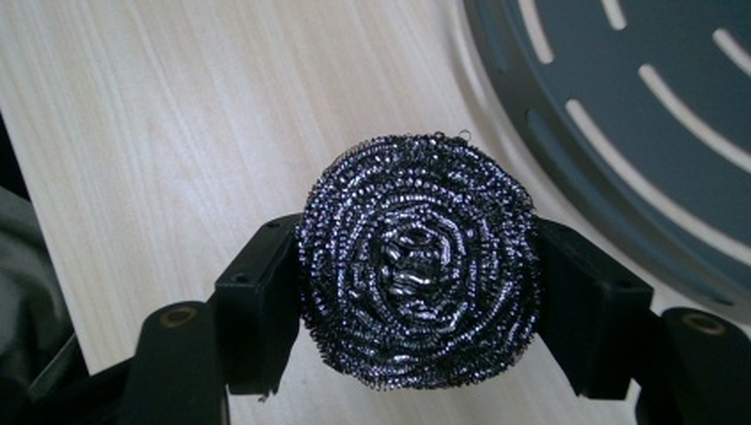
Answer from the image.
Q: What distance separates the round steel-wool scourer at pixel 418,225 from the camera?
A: about 2.8 inches
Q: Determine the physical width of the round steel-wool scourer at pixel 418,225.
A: about 1.8 inches
